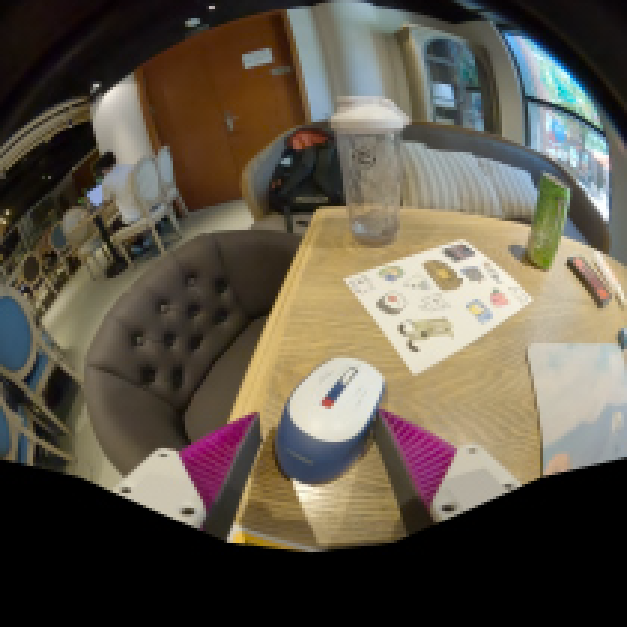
distance camera the surface at x=267, y=368
(in centimeters) Roughly is fine. Answer in JSON.
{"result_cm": 25}
The surface at x=377, y=317 vs the surface at x=425, y=237: is the first one farther from the camera? Answer in JSON.
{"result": false}
i need the depth for the surface at x=201, y=135
(in centimeters) Roughly is fine. Answer in JSON.
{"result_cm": 230}
ok so the surface at x=482, y=335 and the surface at x=365, y=165, which one is further away from the camera in this shot
Answer in JSON.
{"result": "surface at x=365, y=165"}
At what distance from the camera does the surface at x=350, y=515 appear in centimeters? Roughly is fine. Answer in JSON.
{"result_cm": 15}
how far between the surface at x=267, y=368 and the surface at x=425, y=237
(in centimeters) Roughly is fine. Answer in JSON.
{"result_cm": 30}
In three-dimensional space, how far apart are the surface at x=365, y=165 and the surface at x=350, y=515 in centimeters? Roughly is fine. Answer in JSON.
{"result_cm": 36}
